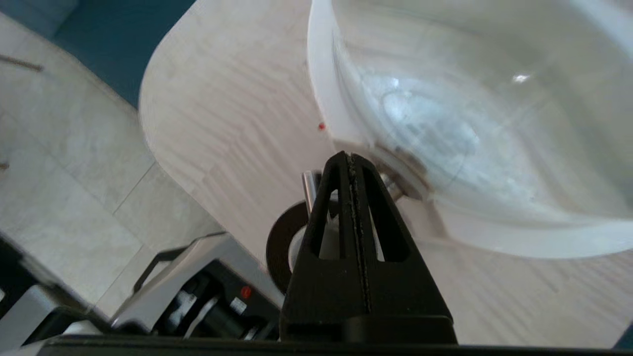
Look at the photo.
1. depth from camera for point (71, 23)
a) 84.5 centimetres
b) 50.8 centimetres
a) 84.5 centimetres
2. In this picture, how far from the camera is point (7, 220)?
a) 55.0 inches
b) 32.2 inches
a) 55.0 inches
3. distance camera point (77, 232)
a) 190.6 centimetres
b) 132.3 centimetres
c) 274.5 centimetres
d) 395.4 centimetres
b) 132.3 centimetres
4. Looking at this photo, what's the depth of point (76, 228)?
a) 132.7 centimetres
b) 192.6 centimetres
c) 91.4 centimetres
a) 132.7 centimetres
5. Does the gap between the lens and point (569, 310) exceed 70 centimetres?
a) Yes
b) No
b) No
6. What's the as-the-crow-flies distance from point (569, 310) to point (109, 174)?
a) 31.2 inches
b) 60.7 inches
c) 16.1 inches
b) 60.7 inches
